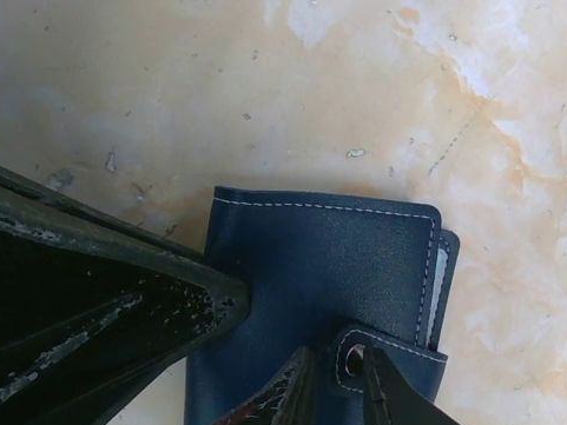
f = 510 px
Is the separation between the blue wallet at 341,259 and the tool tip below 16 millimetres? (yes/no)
no
